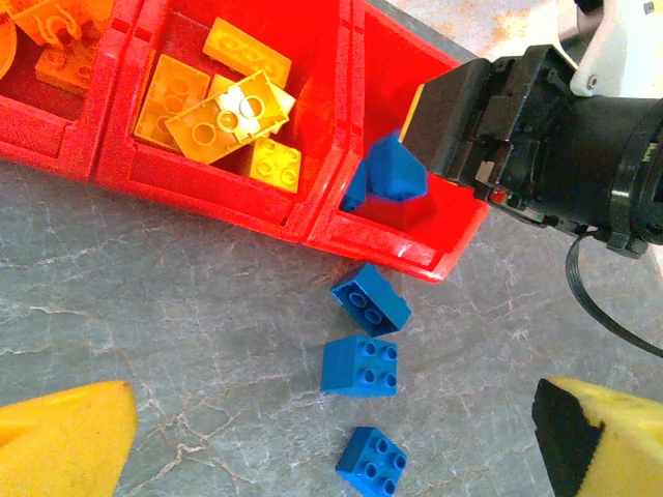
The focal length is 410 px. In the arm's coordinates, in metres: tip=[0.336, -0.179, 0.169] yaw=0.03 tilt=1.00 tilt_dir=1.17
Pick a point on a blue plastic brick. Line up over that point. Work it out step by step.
Blue plastic brick: at (371, 465)
Where the gripper would land: (172, 416)
Offset right in the picture ~ 0.112 m
Offset up in the picture ~ -0.025 m
Picture right, in the arm's axes = (cos(yaw), sin(yaw)) = (cos(0.03), sin(0.03)) = (1.000, 0.030)
Picture up, in the arm's axes = (-sin(yaw), cos(yaw)) = (-0.030, 1.000)
Move = offset right * picture right + offset up * picture up = 0.112 * (1.000, 0.030) + (-0.025) * (-0.030, 1.000) = (0.113, -0.022) m
Goal = tip + move = (0.336, -0.179) + (0.113, -0.022) = (0.449, -0.201) m
Length of the move = sqrt(0.113**2 + (-0.022)**2) = 0.115 m
Lined up already (within 0.02 m)? 0.115 >= 0.02, so no
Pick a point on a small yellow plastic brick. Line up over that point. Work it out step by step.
Small yellow plastic brick: at (275, 161)
Where the gripper would land: (172, 416)
Offset right in the picture ~ 0.029 m
Offset up in the picture ~ 0.147 m
Picture right, in the arm's axes = (cos(yaw), sin(yaw)) = (cos(0.03), sin(0.03)) = (1.000, 0.030)
Picture up, in the arm's axes = (-sin(yaw), cos(yaw)) = (-0.030, 1.000)
Move = offset right * picture right + offset up * picture up = 0.029 * (1.000, 0.030) + 0.147 * (-0.030, 1.000) = (0.025, 0.148) m
Goal = tip + move = (0.336, -0.179) + (0.025, 0.148) = (0.361, -0.031) m
Length of the move = sqrt(0.025**2 + 0.148**2) = 0.150 m
Lined up already (within 0.02 m)? 0.150 >= 0.02, so no
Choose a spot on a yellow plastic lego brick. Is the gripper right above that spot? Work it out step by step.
Yellow plastic lego brick: at (229, 46)
Where the gripper would land: (172, 416)
Offset right in the picture ~ -0.001 m
Offset up in the picture ~ 0.257 m
Picture right, in the arm's axes = (cos(yaw), sin(yaw)) = (cos(0.03), sin(0.03)) = (1.000, 0.030)
Picture up, in the arm's axes = (-sin(yaw), cos(yaw)) = (-0.030, 1.000)
Move = offset right * picture right + offset up * picture up = -0.001 * (1.000, 0.030) + 0.257 * (-0.030, 1.000) = (-0.009, 0.257) m
Goal = tip + move = (0.336, -0.179) + (-0.009, 0.257) = (0.327, 0.078) m
Length of the move = sqrt((-0.009)**2 + 0.257**2) = 0.257 m
Lined up (within 0.02 m)? 0.257 >= 0.02, so no
